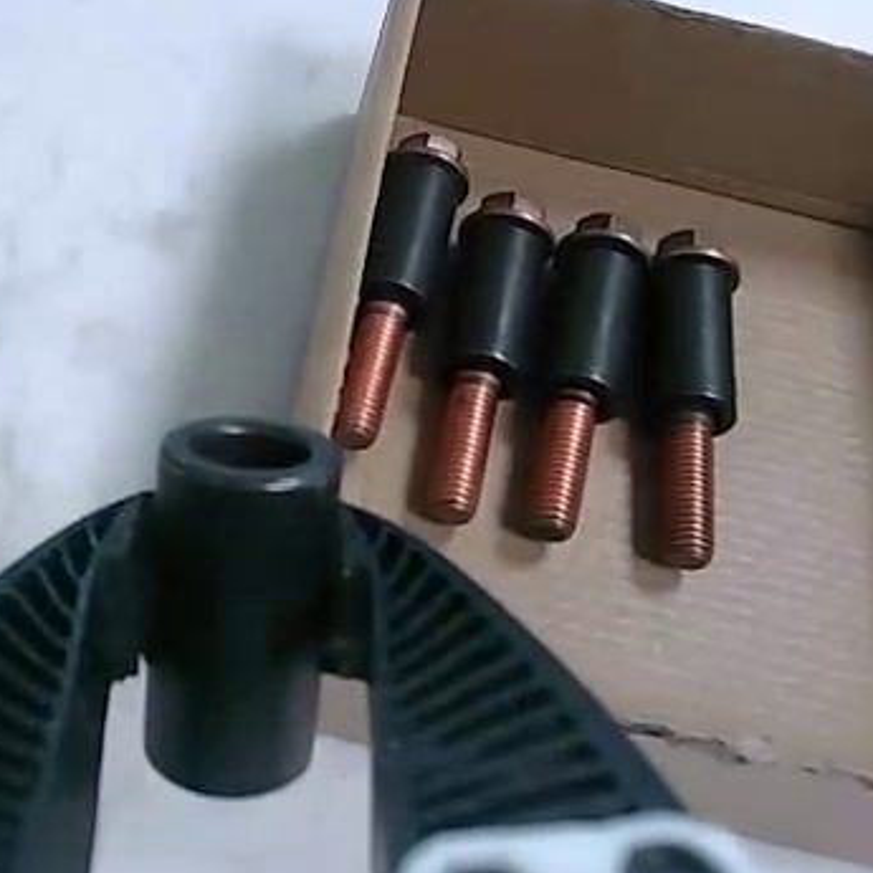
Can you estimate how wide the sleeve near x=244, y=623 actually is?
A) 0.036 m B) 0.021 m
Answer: B
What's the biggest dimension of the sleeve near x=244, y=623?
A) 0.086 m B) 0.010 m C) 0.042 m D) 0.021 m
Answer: C
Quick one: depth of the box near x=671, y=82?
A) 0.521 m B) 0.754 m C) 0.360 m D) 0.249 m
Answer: D
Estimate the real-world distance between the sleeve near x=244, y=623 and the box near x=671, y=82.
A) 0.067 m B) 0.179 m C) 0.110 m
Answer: B
